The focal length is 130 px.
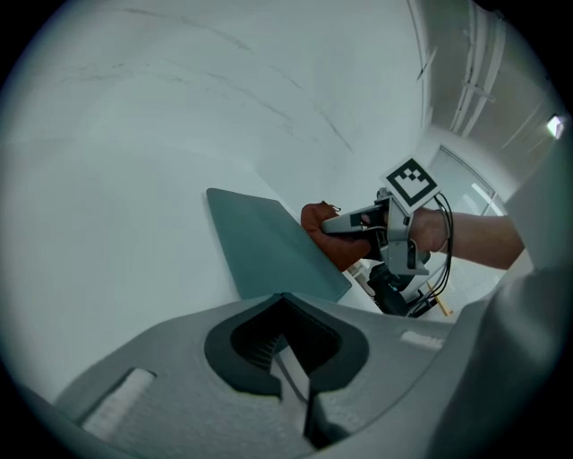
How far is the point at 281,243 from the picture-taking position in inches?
7.23

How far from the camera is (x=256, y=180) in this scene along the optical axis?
368mm

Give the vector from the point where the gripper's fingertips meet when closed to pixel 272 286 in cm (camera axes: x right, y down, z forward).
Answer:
(-2.2, 0.8, 2.4)

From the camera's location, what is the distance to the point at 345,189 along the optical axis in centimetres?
93.3

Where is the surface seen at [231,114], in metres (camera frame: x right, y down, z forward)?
(-0.145, -0.303, 0.284)

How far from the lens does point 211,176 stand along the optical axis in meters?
0.242

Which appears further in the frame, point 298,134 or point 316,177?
point 316,177

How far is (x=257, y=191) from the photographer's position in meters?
0.310

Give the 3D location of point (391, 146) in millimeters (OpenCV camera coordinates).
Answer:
(931, -716, 904)

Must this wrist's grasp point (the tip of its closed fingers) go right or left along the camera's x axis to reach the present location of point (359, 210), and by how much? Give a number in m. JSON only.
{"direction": "right", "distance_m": 0.104}

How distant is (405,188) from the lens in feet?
0.450

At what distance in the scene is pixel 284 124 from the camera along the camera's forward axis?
0.384 m

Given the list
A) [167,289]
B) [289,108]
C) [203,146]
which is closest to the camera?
[167,289]

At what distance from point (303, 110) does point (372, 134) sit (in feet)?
1.969

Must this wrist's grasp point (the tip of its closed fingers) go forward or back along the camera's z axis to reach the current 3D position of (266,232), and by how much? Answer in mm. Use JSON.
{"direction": "forward", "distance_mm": 75}

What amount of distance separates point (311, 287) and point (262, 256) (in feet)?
0.223

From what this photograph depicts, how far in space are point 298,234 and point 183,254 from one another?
16.8 centimetres

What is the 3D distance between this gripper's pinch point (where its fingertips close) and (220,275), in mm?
68

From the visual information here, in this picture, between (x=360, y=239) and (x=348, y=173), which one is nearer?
(x=360, y=239)

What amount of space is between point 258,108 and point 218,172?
0.233 meters

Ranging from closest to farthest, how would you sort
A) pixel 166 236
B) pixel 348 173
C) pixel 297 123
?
1. pixel 166 236
2. pixel 297 123
3. pixel 348 173

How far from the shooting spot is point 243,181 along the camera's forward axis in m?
0.310

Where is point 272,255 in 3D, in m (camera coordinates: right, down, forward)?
(-0.016, 0.032, 0.159)

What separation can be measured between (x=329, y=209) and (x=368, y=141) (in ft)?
2.642

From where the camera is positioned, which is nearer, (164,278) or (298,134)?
(164,278)

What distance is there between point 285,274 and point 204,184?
19.9cm

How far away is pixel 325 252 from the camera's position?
223mm
